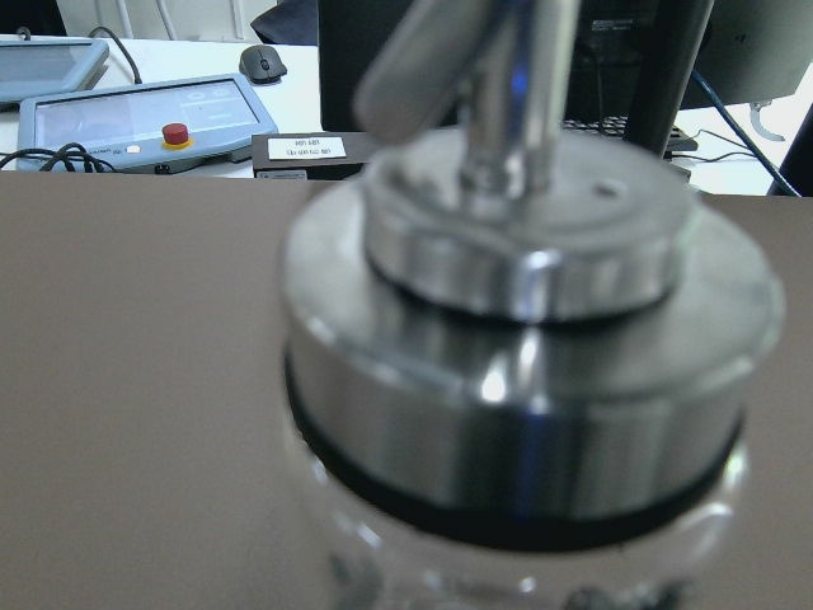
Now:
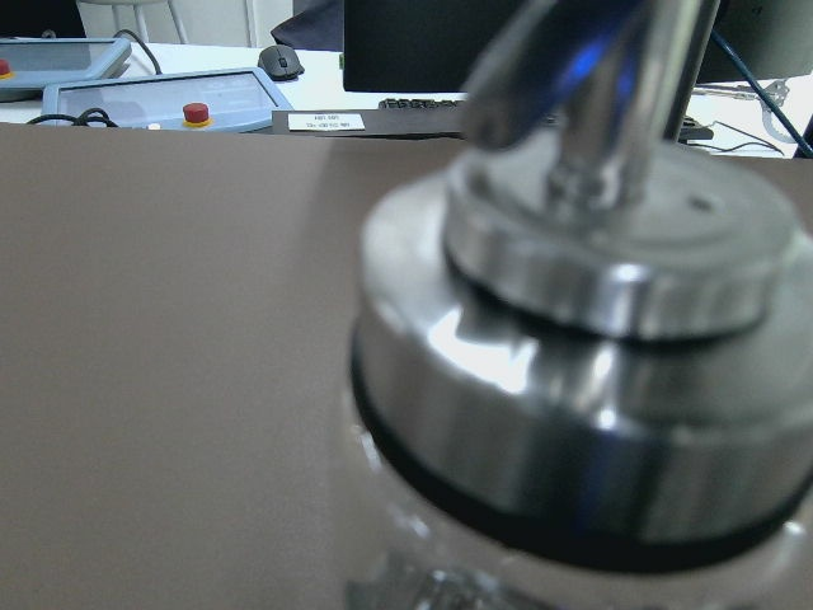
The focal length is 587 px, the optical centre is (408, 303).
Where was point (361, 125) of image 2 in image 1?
[342, 151]
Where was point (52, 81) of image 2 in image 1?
[29, 94]
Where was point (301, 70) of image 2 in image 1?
[284, 71]
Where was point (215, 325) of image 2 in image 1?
[191, 419]
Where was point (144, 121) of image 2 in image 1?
[123, 142]
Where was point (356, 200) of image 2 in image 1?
hidden
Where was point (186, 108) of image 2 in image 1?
[165, 129]
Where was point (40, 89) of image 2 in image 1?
[17, 103]
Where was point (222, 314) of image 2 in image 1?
[198, 405]
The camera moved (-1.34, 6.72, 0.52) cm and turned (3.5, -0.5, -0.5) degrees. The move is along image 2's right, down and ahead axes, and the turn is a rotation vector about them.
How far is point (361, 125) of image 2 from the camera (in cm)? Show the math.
Match in image 1: (342, 151)
Lens distortion: small
Corrected for the turn = (342, 151) rotated by (-3.5, 0.5, 0.5) degrees = (349, 188)
Parallax in y = 188 - 125 = 63 px
Pixels from centre = 188 - 303 = -115 px
Depth = (focal length · move down - pixels from centre · move ahead) / parallax = (587 · 6.72 - (-115) · 0.52) / 63 = (3944.64 - (-59.8)) / 63 = 4004.44 / 63 = 63.6 cm
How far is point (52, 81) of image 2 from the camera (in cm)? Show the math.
Match in image 1: (29, 94)
Lens distortion: small
Corrected for the turn = (29, 94) rotated by (-3.5, 0.5, 0.5) degrees = (45, 131)
Parallax in y = 131 - 81 = 50 px
Pixels from centre = 131 - 303 = -172 px
Depth = (focal length · move down - pixels from centre · move ahead) / parallax = (587 · 6.72 - (-172) · 0.52) / 50 = (3944.64 - (-89.44)) / 50 = 4034.08 / 50 = 80.7 cm
